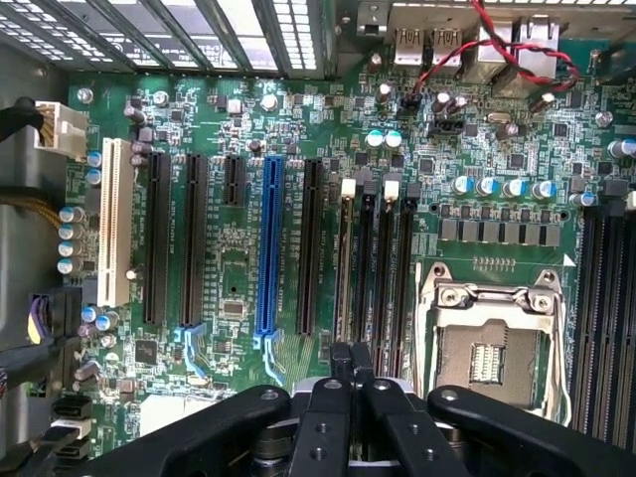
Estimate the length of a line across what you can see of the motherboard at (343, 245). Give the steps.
Real span ~ 27.3 cm
Edge pixels: (59, 265), (583, 230)
Apparent span = sqrt((583 - 59)**2 + (265 - 230)**2) = 525 px
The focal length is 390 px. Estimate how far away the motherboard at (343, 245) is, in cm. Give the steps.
Depth = focal length * real span / apparent span = 390 * 27.3 / 525 = 20.3 cm
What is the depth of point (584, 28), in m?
0.175
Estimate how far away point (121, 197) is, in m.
0.199
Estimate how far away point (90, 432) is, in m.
0.216
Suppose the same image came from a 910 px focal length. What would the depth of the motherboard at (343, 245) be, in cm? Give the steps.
Depth = focal length * real span / apparent span = 910 * 27.3 / 525 = 47.3 cm
